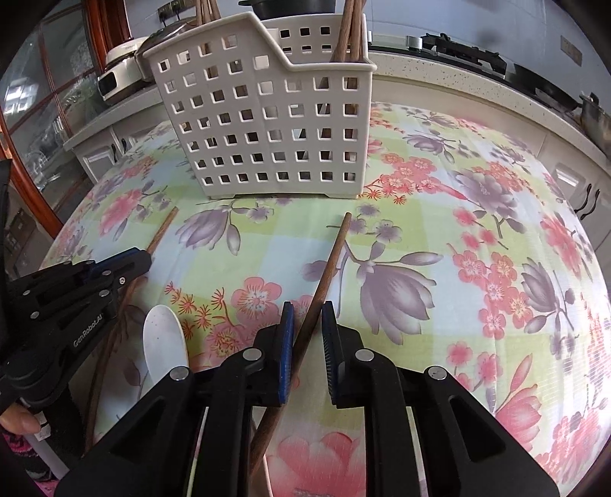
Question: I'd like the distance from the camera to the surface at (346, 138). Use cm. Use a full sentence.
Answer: Relative to the camera, the surface at (346, 138) sits at a depth of 14.4cm.

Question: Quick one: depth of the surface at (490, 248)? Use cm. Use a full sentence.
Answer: In camera coordinates, the surface at (490, 248) has a depth of 14.7cm.

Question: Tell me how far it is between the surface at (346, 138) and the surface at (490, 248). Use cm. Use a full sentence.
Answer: Measured point to point, the surface at (346, 138) and the surface at (490, 248) are 14.2cm apart.

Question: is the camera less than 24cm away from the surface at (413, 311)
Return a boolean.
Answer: True

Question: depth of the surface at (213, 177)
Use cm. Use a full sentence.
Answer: The camera sees the surface at (213, 177) at a depth of 18.2cm.

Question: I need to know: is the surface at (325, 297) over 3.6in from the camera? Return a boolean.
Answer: True

